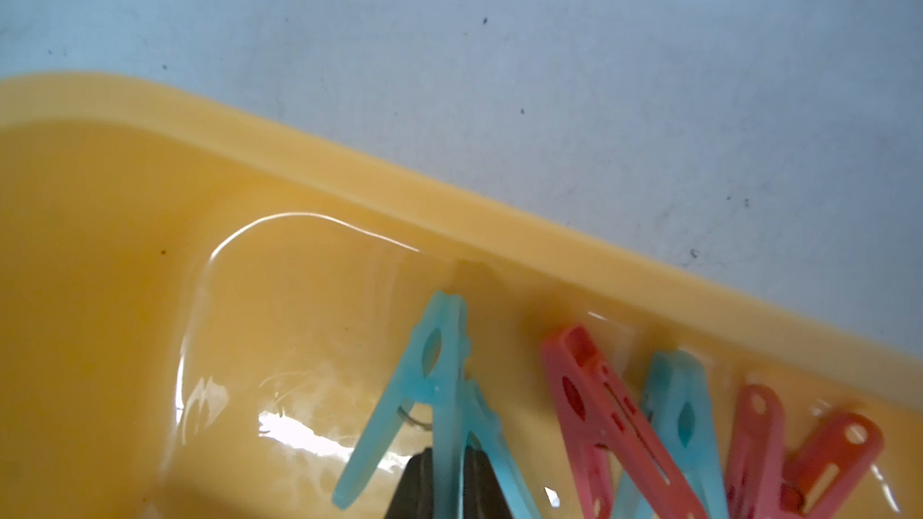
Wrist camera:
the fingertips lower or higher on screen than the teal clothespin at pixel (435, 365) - lower
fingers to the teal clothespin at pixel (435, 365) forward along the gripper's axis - 2 cm
